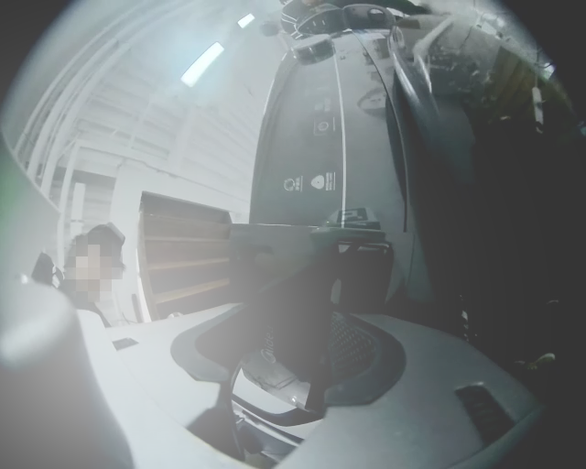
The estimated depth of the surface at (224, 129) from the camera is 1.84 metres.
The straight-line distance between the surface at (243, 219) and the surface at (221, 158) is 1.07 metres.
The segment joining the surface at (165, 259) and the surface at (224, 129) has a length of 2.13 metres.
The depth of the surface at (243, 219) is 2.10 metres.
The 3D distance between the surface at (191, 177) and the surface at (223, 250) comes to 0.99 metres.
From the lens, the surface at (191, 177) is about 1.33 metres away.
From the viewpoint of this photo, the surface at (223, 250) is 1.69 metres away.
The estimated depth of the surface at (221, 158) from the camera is 1.91 metres.
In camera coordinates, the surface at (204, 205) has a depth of 1.55 metres.
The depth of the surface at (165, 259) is 1.01 metres.
